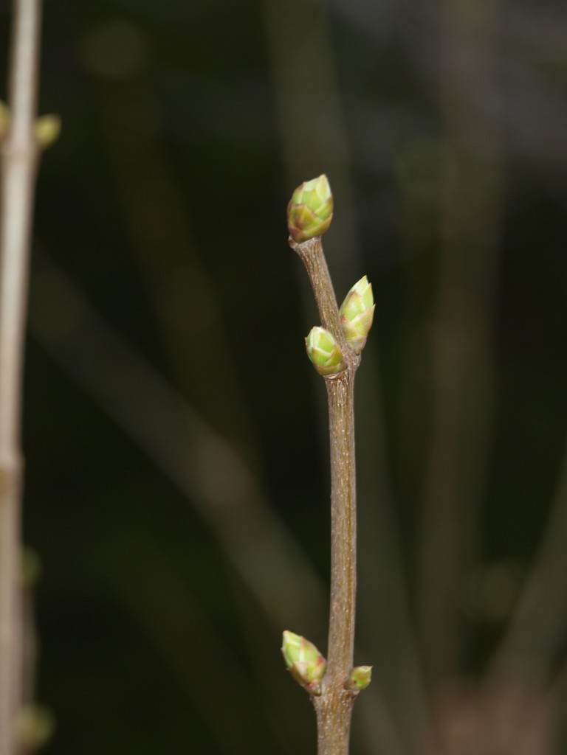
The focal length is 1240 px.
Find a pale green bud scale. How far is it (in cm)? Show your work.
Location: (357, 314)
Opposite edges: (354, 352), (365, 276)
Apparent size = √((365 − 354)² + (352 − 276)²) = 77 px
True size ≈ 1.1 cm
Distance = focal length × true size / apparent size = 1240 × 1.1 / 77 = 17.7 cm
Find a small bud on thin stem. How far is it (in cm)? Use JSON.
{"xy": [324, 352], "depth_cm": 16.5}
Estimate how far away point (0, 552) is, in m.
0.211
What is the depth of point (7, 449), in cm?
21.9
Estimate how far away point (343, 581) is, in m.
0.162
